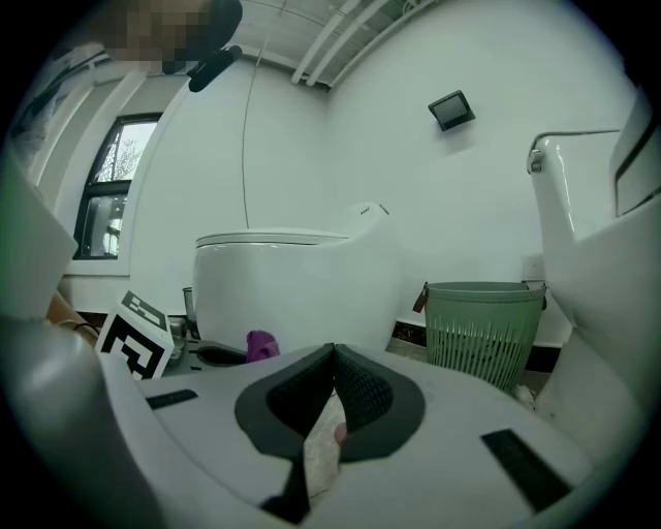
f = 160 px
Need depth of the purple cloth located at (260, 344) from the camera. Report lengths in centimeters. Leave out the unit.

18.3

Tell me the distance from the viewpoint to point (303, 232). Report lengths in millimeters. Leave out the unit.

309

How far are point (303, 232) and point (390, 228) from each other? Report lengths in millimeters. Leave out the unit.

304

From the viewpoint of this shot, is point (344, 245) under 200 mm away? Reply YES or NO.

NO

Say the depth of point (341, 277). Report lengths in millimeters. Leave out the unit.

341

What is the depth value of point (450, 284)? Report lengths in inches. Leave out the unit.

19.7

